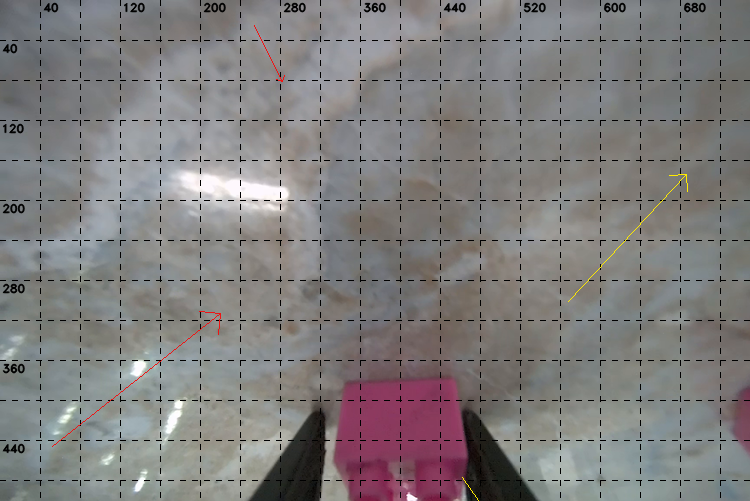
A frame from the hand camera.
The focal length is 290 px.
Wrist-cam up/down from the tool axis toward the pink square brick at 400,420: Up
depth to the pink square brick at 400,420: 7.7 cm
